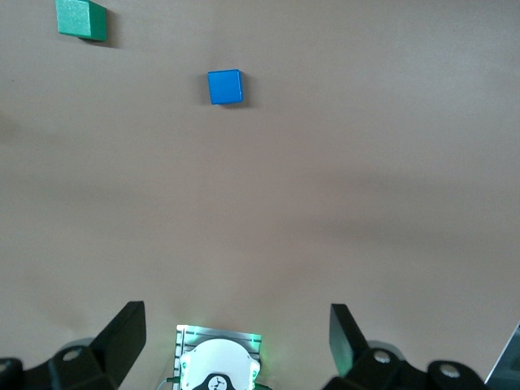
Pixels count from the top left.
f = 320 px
(1) Suppose an object were set at the exact midpoint of the blue cube at (224, 83) and the green cube at (82, 19). Would it show up right of the blue cube at (224, 83) in the image? Format: JSON
Solution: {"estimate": "no"}
(2) If pixel rows were numbered from the bottom of the photo upward, which of the green cube at (82, 19) or the blue cube at (224, 83) would sit on a higher-numbered row? Format: JSON
Solution: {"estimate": "the green cube"}
(3) To crop this photo so the blue cube at (224, 83) is cut out but the green cube at (82, 19) stays in, which side should be trimmed: right or left? Format: JSON
Solution: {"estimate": "right"}
